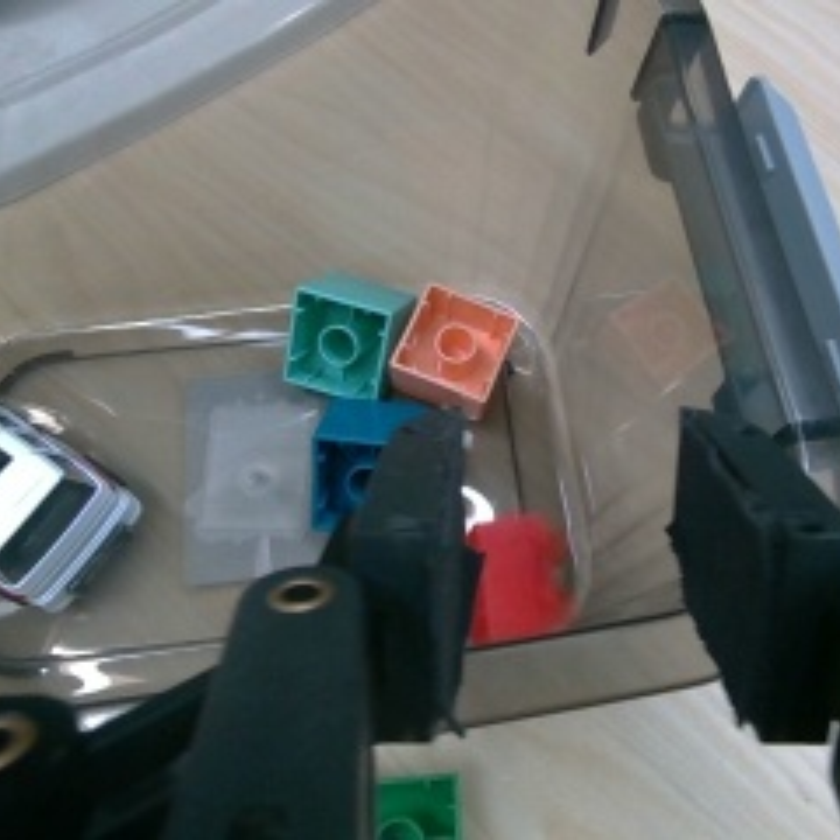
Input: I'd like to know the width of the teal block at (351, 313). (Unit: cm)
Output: Approx. 3.2 centimetres
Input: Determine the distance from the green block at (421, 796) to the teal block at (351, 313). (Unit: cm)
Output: Approx. 14.0 centimetres
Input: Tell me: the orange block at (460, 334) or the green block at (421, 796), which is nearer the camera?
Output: The green block
